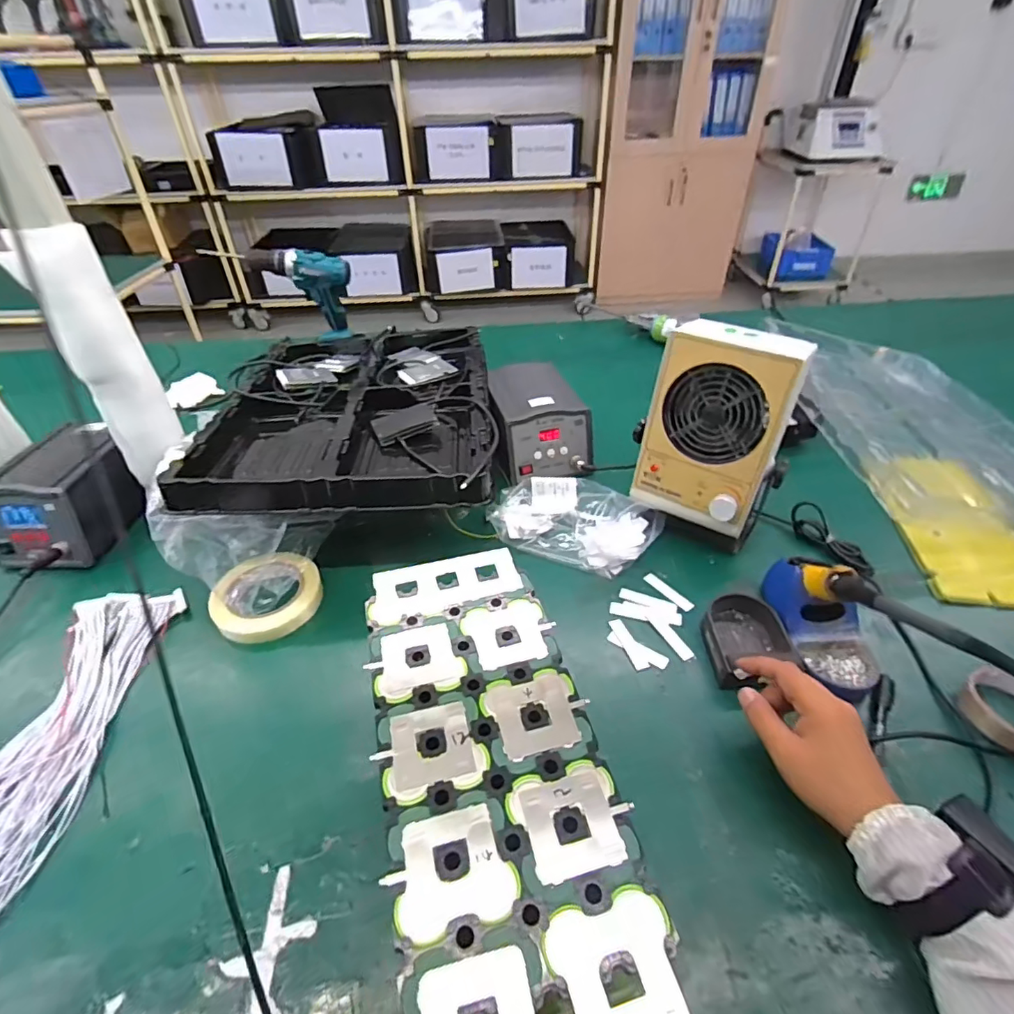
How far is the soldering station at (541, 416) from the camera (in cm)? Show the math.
Edge pixels: (534, 362), (551, 477)
Real size ≈ 18.1 cm
Size in the image = sqrt((551 - 534)^2 + (477 - 362)^2) = 116 px
Focal length ≈ 530 px
Depth = focal length * real size / size in the image = 530 * 18.1 / 116 = 82.7 cm
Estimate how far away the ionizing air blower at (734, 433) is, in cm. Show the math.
Edge pixels: (752, 328), (684, 523)
Real size ≈ 25.0 cm
Size in the image = sqrt((752 - 684)^2 + (523 - 328)^2) = 207 px
Depth = focal length * real size / size in the image = 530 * 25.0 / 207 = 64.0 cm
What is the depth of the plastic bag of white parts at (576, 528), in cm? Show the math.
Edge pixels: (499, 495), (651, 544)
Real size ≈ 20.9 cm
Size in the image = sqrt((651 - 499)^2 + (544 - 495)^2) = 160 px
Depth = focal length * real size / size in the image = 530 * 20.9 / 160 = 69.2 cm
